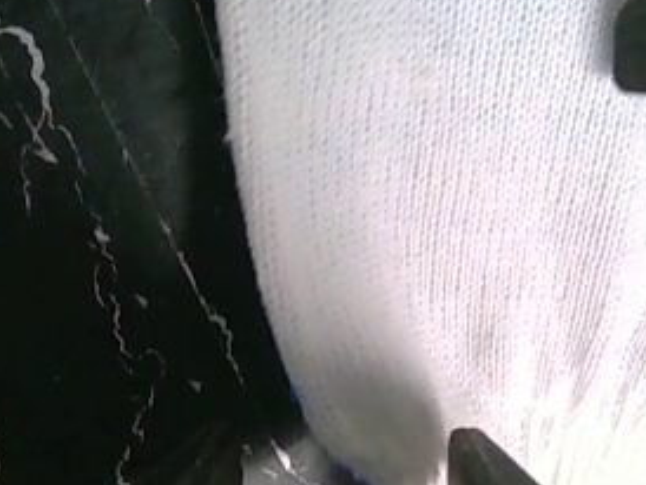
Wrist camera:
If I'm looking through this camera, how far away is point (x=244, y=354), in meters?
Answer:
approx. 0.152 meters
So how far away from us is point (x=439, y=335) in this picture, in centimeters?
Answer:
approx. 15.3 centimeters
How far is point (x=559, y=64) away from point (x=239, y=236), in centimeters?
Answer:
approx. 5.7 centimeters
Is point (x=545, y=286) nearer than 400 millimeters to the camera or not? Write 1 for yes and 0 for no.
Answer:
1
